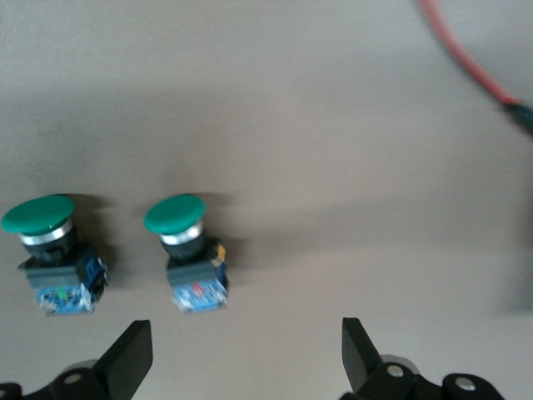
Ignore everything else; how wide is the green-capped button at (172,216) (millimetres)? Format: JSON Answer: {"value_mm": 38}
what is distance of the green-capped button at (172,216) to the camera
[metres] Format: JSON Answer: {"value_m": 0.200}
